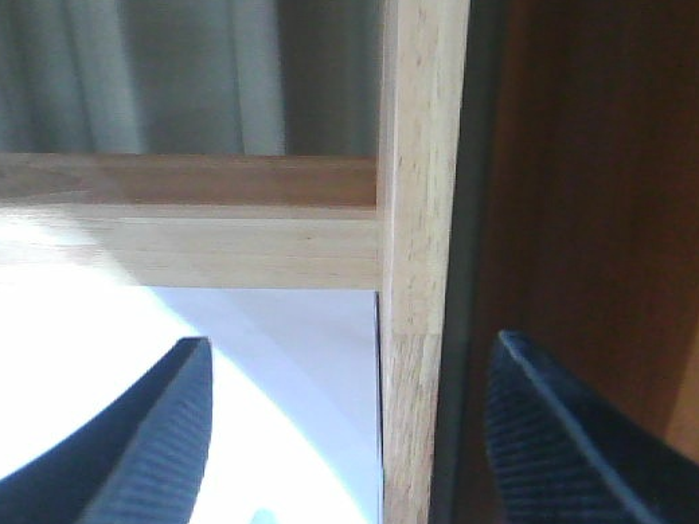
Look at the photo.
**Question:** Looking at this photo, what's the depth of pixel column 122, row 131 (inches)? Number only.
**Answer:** 24.5

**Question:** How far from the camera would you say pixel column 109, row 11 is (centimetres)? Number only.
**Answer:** 56.4

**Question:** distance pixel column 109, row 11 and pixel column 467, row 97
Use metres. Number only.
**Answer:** 0.513

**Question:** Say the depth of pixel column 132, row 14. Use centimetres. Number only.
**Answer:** 56.7

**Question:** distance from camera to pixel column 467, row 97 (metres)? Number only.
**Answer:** 0.143

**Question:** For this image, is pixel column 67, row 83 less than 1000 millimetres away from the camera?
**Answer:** yes

